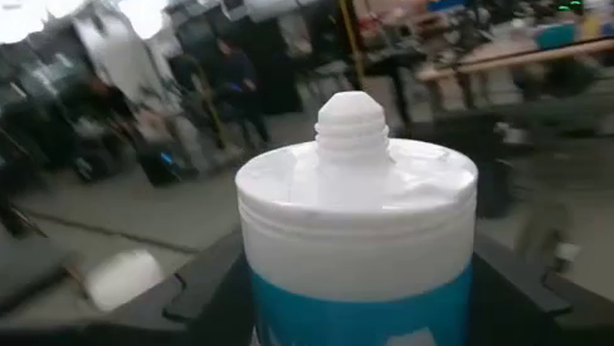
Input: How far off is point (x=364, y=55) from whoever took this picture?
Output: 282 cm
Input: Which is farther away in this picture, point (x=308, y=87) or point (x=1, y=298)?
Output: point (x=308, y=87)
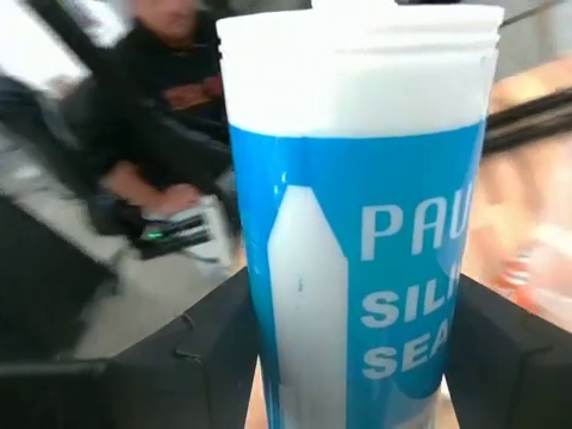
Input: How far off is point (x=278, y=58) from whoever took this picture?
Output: 5 cm
